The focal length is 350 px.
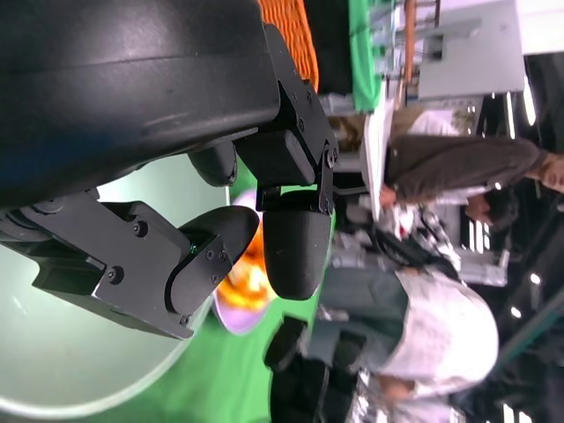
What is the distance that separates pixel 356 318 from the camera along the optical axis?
130.8 centimetres

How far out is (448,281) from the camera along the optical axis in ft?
4.442

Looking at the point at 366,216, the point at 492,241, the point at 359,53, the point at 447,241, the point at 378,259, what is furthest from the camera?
the point at 492,241

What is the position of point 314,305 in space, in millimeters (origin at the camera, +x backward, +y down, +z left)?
(-880, 238, -67)

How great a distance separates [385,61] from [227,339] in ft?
2.890

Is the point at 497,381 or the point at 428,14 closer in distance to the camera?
the point at 428,14

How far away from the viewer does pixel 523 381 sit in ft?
14.706

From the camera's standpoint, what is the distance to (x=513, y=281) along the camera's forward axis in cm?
507.9

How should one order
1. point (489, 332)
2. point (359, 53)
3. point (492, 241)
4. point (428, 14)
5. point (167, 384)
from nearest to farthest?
point (167, 384)
point (359, 53)
point (428, 14)
point (489, 332)
point (492, 241)

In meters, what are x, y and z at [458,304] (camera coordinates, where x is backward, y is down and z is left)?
(-1.285, 0.347, -0.640)

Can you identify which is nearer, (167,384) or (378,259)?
(167,384)

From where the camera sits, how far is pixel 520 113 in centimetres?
499.8

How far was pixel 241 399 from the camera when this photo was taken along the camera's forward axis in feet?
1.760

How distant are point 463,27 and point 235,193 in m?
1.325

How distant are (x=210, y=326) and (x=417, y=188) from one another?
136.3 centimetres

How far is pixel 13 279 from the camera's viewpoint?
21.4 cm

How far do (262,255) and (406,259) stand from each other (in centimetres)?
182.0

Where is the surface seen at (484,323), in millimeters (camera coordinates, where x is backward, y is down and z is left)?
(-1280, 419, -736)

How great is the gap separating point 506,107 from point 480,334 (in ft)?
16.640

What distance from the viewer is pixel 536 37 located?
183.5cm

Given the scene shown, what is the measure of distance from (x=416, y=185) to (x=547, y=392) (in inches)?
179.23

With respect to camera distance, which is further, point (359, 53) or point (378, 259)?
point (378, 259)

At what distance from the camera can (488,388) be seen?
4614 mm
